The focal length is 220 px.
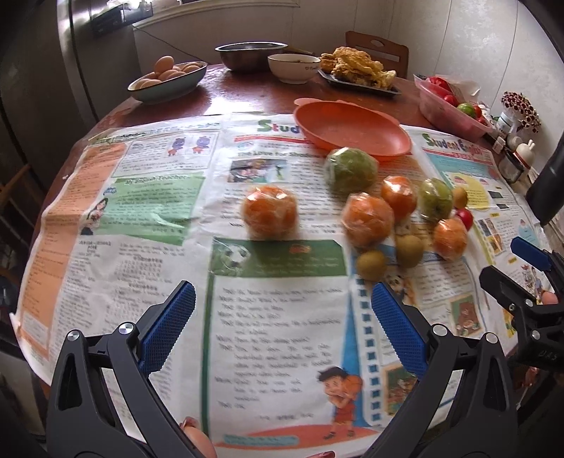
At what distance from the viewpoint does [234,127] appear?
261mm

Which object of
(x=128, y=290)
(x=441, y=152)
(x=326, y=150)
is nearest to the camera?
(x=128, y=290)

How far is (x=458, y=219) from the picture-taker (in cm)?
15.3

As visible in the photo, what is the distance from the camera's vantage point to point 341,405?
0.099 meters

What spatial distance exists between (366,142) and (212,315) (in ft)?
0.870

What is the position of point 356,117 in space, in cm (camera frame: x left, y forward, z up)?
(-11.1, 28.1, 16.1)

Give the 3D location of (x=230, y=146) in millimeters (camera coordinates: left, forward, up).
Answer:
(60, 239, 93)

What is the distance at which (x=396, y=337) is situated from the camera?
0.077 m

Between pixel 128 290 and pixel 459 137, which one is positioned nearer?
pixel 128 290

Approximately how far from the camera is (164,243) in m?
0.162

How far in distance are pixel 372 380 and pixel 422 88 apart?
1.603 feet

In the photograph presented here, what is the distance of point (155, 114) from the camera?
31.0cm

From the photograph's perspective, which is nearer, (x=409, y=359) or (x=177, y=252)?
(x=409, y=359)

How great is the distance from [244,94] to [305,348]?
1.319 feet

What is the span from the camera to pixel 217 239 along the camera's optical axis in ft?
0.550

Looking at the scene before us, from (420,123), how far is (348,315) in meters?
0.407

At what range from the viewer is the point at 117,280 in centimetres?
13.9

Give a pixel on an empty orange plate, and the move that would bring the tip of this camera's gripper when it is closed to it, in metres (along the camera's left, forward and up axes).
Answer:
(350, 127), offset (-0.099, 0.146, 0.174)
